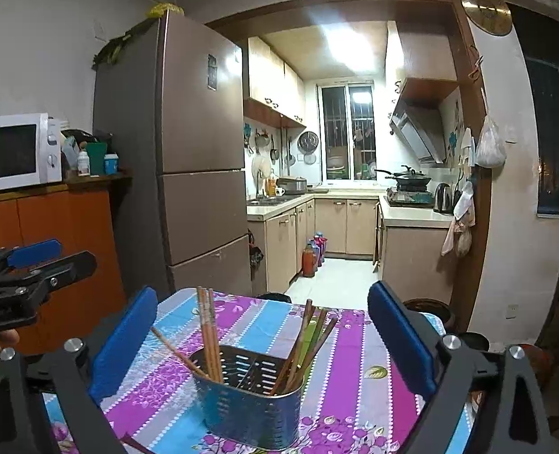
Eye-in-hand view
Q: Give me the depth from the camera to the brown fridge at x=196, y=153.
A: 40.3 in
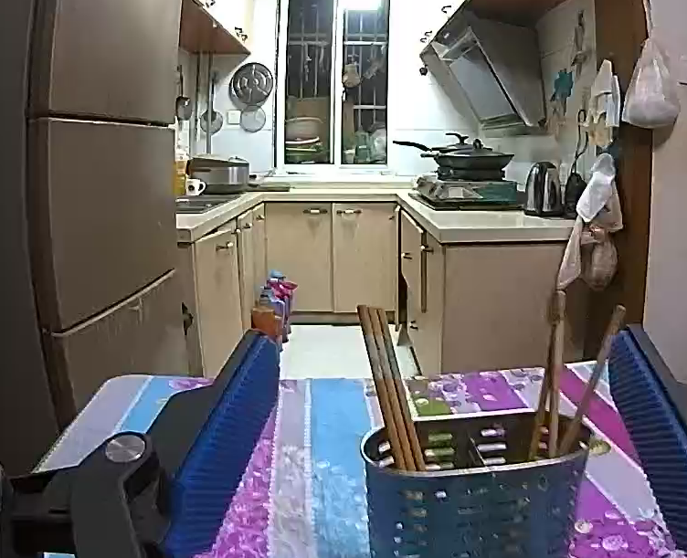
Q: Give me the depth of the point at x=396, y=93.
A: 140.6 in
